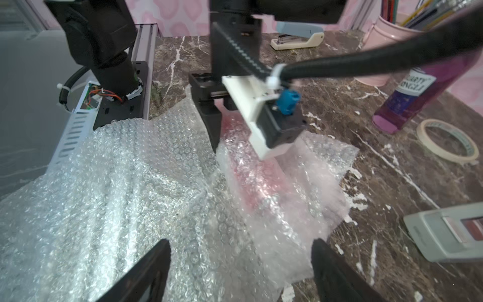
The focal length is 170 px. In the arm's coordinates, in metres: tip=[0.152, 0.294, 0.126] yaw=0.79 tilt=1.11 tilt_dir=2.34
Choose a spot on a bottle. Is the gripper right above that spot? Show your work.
Bottle: pixel (428, 80)
Going straight down, the gripper lands at: (236, 268)
Offset right in the image ≈ 0.274 m
Offset up in the image ≈ 0.209 m
Image right, in the arm's axes = (cos(yaw), sin(yaw)) = (cos(0.79), sin(0.79)) = (0.704, 0.710)
Image up, in the arm's axes = (-sin(yaw), cos(yaw)) = (-0.710, 0.704)
Move = offset right × image right + offset up × image up = 0.274 × (0.704, 0.710) + 0.209 × (-0.710, 0.704) = (0.045, 0.342) m
Target = tip + move = (0.152, 0.294) + (0.045, 0.342) = (0.197, 0.636) m
Length of the move = √(0.045² + 0.342²) = 0.345 m
Lined up (within 0.02 m)? 0.345 ≥ 0.02, so no
